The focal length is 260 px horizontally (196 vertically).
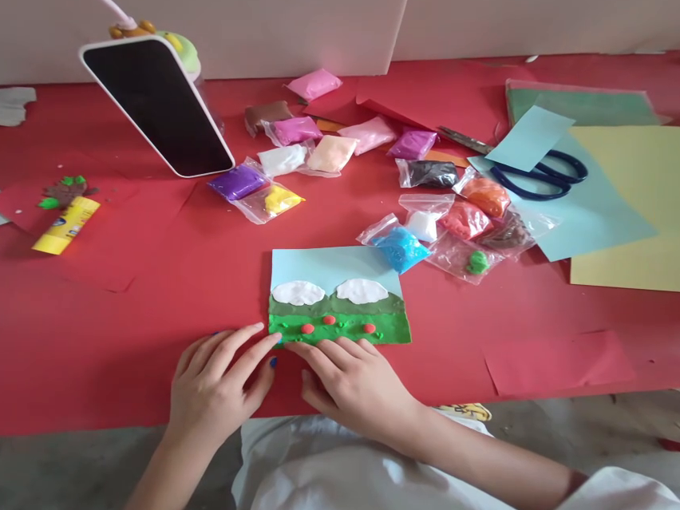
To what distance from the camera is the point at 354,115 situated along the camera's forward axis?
389 millimetres

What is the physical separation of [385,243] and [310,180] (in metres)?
0.157

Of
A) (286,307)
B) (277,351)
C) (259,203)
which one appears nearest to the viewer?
(277,351)

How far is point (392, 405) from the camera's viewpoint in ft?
0.723

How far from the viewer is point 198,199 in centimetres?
33.5

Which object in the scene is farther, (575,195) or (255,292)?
(575,195)

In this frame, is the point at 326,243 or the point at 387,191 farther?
the point at 387,191

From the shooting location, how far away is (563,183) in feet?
1.139

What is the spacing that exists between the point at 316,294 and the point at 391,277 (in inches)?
3.58

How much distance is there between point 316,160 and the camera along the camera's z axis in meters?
0.349

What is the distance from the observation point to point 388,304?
0.293 metres

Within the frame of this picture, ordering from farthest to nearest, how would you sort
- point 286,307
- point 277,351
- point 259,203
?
point 259,203, point 286,307, point 277,351

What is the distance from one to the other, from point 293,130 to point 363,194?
14.8cm

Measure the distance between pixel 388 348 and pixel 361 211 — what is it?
213 millimetres

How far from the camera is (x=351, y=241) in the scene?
1.026 ft

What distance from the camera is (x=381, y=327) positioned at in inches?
11.14

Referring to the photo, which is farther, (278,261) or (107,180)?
(107,180)

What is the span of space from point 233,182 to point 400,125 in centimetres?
25.3

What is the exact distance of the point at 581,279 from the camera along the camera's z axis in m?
0.316

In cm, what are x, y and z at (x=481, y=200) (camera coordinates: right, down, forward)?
(17.2, -8.8, 32.7)

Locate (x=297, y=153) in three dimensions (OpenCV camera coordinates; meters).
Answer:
(-0.057, -0.179, 0.346)

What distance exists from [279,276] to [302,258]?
3.9 cm

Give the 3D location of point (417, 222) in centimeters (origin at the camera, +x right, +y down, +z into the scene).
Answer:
(8.8, -4.9, 30.3)
